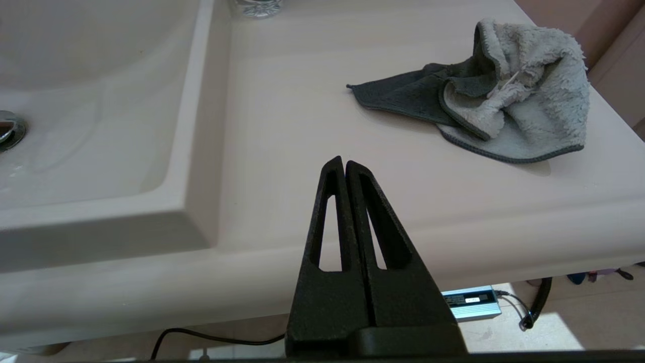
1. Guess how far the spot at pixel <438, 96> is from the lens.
approximately 30.1 cm
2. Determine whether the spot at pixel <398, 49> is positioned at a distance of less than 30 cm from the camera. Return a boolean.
false
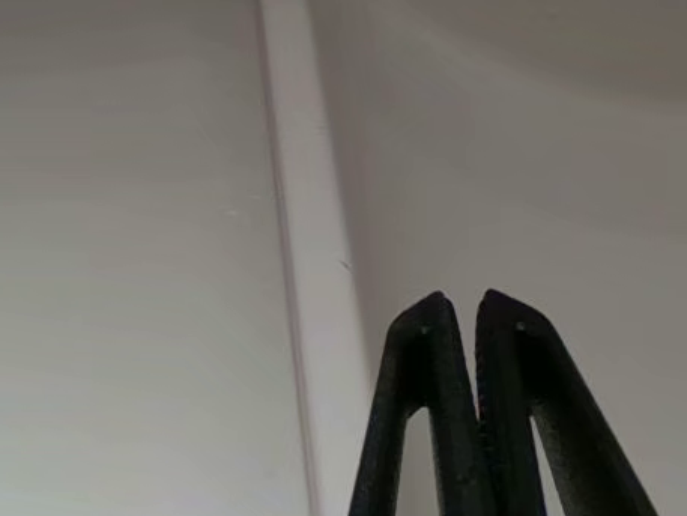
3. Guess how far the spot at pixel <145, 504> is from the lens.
approximately 27.6 cm
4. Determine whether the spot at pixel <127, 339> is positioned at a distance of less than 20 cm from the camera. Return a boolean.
false
